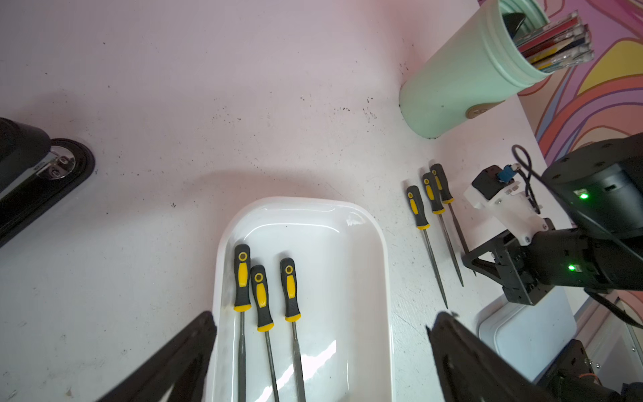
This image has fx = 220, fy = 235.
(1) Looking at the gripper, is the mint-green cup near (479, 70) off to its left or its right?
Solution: right
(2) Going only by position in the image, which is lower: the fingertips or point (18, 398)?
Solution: point (18, 398)
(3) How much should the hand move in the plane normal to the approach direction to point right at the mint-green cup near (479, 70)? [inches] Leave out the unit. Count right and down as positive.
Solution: (7.2, -3.7)
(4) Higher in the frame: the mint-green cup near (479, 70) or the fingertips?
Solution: the mint-green cup near (479, 70)
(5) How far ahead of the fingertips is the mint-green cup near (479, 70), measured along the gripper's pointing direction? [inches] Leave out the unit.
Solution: 9.2
